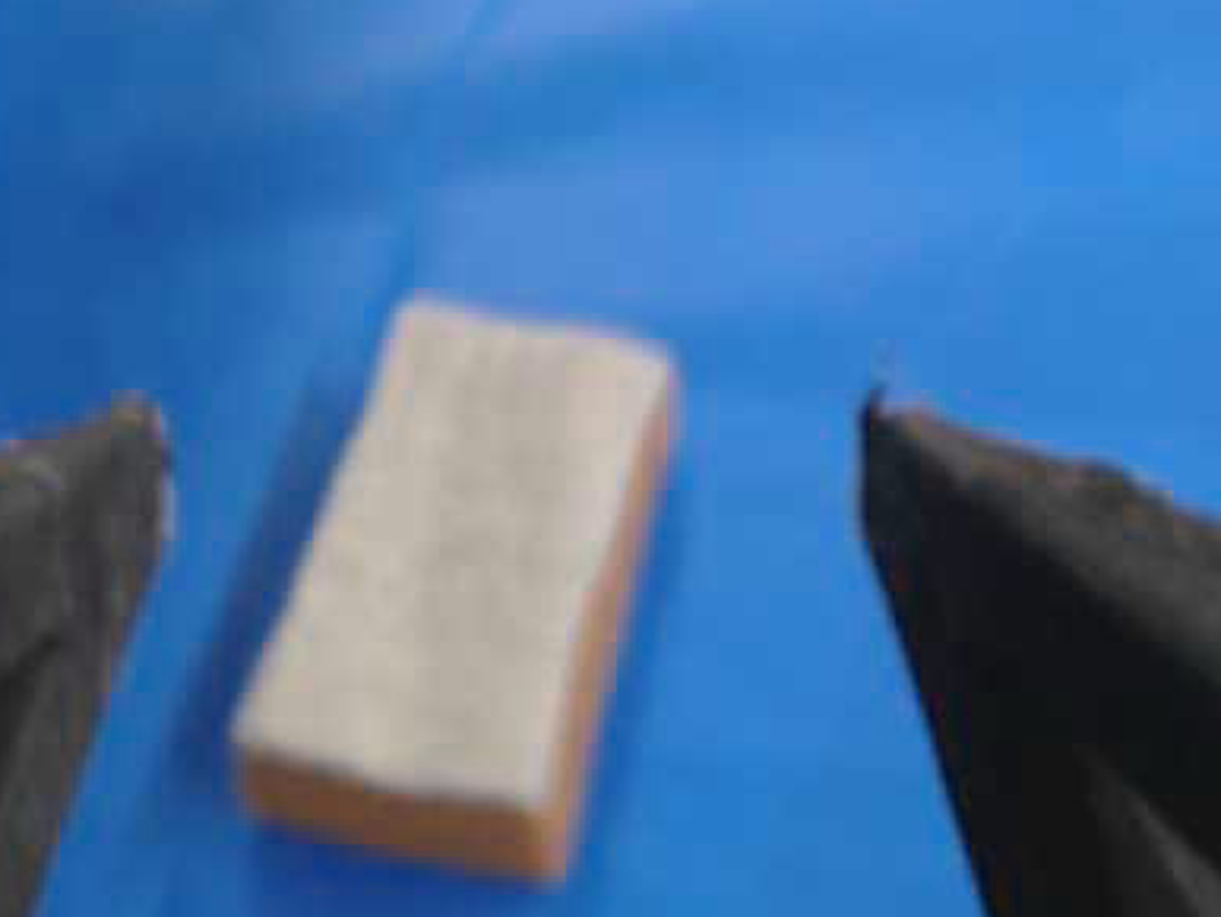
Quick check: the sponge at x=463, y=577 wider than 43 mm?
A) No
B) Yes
B
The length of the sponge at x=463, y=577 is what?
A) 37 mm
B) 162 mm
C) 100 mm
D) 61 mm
C
